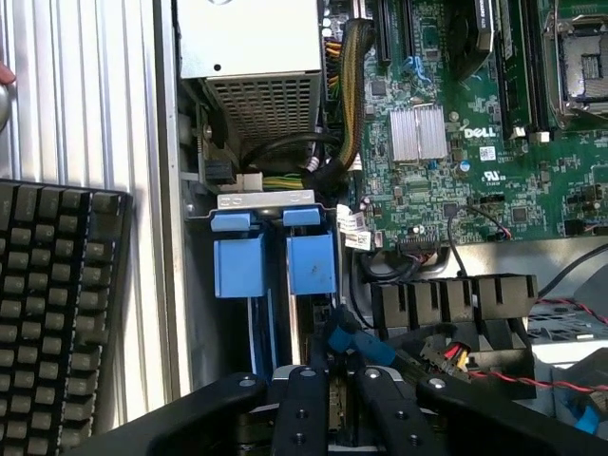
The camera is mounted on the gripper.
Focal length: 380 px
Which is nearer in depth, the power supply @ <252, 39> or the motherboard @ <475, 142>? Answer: the power supply
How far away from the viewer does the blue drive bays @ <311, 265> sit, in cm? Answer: 17.1 centimeters
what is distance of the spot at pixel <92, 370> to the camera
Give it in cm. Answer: 29.5 centimeters
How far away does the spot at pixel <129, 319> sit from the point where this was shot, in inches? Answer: 12.9 inches
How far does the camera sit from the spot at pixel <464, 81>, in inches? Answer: 12.4 inches
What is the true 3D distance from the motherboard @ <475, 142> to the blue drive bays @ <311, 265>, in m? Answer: 0.221 meters
